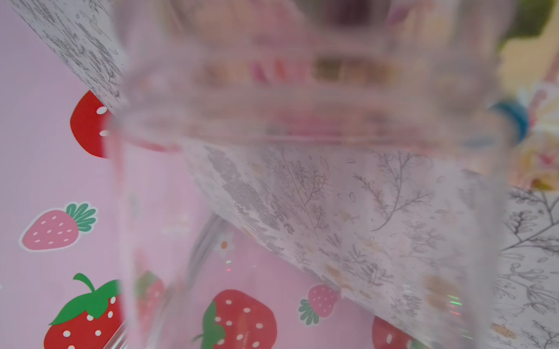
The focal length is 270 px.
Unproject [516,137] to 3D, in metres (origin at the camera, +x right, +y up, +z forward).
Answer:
(0.079, 0.011, 0.085)

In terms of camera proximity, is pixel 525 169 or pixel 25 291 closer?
pixel 525 169

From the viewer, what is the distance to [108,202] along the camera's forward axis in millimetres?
461

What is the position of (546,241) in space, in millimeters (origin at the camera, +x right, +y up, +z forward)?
(125, -29, 114)

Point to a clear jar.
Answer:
[303, 206]

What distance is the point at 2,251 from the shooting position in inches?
14.76

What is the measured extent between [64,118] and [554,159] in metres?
0.488

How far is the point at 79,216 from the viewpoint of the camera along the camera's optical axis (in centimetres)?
43.4

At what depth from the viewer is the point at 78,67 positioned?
13.07 inches

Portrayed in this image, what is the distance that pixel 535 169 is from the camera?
0.090m

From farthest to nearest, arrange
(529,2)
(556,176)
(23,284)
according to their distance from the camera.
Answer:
(23,284)
(556,176)
(529,2)

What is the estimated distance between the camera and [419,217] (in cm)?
16.0

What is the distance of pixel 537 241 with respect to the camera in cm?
11.7

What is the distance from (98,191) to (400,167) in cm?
45.7

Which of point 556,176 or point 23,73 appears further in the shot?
point 23,73

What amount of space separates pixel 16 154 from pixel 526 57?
0.485m

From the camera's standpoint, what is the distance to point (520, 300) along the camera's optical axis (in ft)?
0.528

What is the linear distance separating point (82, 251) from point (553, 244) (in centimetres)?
55.5
